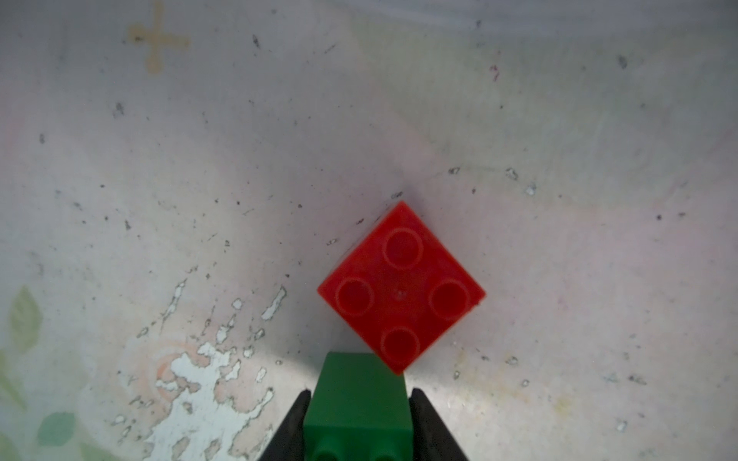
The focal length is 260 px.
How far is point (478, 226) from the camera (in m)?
0.10
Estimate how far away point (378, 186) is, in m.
0.10
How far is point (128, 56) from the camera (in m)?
0.10
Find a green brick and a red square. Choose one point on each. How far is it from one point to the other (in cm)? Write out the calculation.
Green brick: pixel (357, 426), depth ≈ 6.7 cm
Red square: pixel (401, 290), depth ≈ 6.7 cm
Difference in the image plane ≈ 3.5 cm
Depth difference = 6.7 - 6.7 = 0.0 cm
Straight-line distance = √(difference in the image plane² + depth difference²) = √(3.5² + 0.0²) = 3.5 cm
